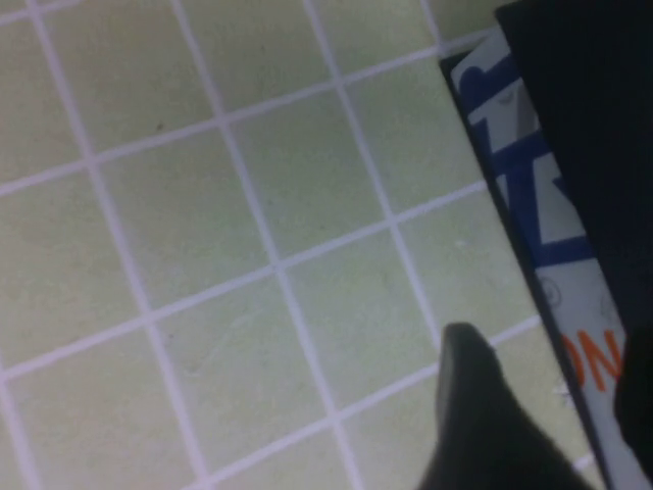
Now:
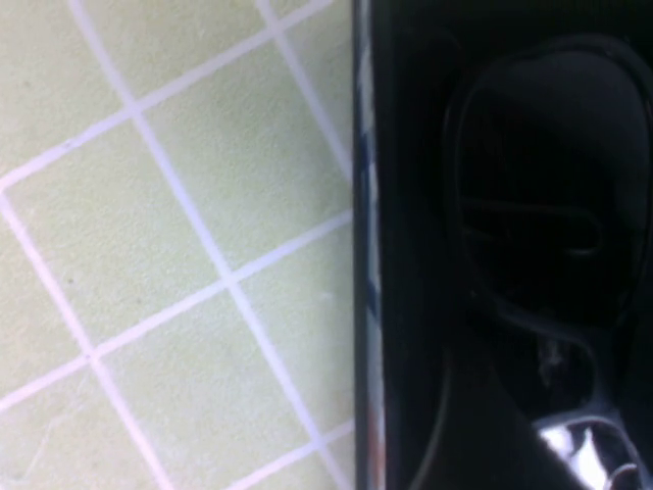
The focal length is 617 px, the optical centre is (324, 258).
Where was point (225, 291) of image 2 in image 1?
[387, 229]
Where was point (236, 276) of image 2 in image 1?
[396, 219]
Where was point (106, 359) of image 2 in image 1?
[289, 271]
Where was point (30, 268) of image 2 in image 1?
[236, 187]
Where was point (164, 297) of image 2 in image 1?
[341, 227]
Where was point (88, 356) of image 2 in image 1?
[274, 267]
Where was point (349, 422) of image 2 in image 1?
hidden
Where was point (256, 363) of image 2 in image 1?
[405, 291]
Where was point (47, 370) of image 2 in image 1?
[237, 274]
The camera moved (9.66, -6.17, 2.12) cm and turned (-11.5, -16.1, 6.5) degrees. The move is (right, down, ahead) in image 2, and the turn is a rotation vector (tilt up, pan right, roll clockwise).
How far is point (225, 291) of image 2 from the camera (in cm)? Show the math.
Match in image 1: (387, 229)
Lens distortion: small
Without the rotation = (387, 229) rotated by (11.5, 16.1, -6.5) degrees = (566, 76)
Shift in x = 566 - 225 = 341 px
Pixels from centre = 566 - 324 = 242 px
Depth = (focal length * move right - pixels from centre * move ahead) / shift = (617 * 9.66 - 242 * 2.12) / 341 = (5960.22 - 513.04) / 341 = 5447.18 / 341 = 16.0 cm
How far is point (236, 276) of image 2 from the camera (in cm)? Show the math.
Match in image 1: (396, 219)
Lens distortion: small
Without the rotation = (396, 219) rotated by (11.5, 16.1, -6.5) degrees = (576, 63)
Shift in x = 576 - 236 = 340 px
Pixels from centre = 576 - 324 = 252 px
Depth = (focal length * move right - pixels from centre * move ahead) / shift = (617 * 9.66 - 252 * 2.12) / 340 = (5960.22 - 534.24) / 340 = 5425.98 / 340 = 16.0 cm
